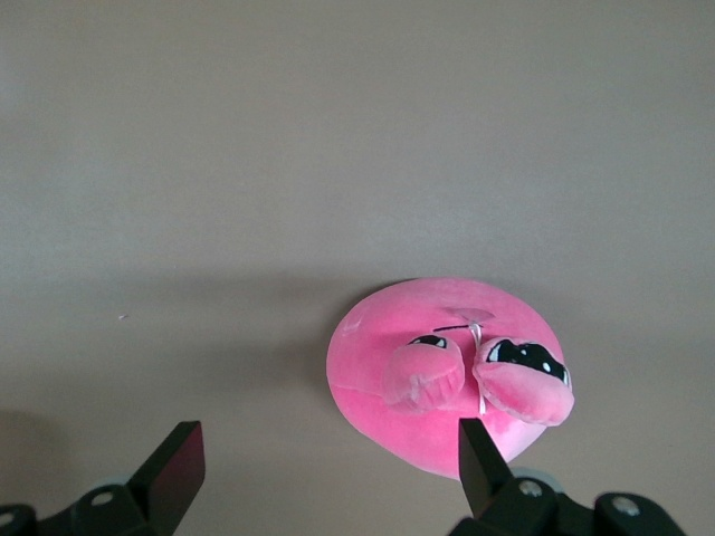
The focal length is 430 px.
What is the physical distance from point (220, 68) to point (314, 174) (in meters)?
0.136

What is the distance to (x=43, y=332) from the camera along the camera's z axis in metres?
0.427

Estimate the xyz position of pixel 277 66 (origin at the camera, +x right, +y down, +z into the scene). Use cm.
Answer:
(-7.9, -19.5, 41.2)

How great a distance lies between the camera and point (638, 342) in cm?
41.7

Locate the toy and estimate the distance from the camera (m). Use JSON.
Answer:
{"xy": [447, 375], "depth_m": 0.229}

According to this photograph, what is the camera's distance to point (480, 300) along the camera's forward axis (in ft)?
1.067

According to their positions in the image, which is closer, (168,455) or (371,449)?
(168,455)

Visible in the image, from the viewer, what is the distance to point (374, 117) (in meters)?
0.412

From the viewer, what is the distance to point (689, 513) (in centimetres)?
42.3

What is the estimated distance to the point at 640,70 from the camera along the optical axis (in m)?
0.406

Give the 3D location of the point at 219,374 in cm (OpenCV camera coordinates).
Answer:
(-13.9, 10.4, 42.6)

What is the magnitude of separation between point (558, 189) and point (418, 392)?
0.281 m

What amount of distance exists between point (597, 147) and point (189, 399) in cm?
46.6

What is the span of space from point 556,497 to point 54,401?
49.0 centimetres

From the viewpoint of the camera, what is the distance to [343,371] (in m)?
0.330

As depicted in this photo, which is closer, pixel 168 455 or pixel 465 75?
pixel 168 455

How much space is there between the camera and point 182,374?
0.427 m
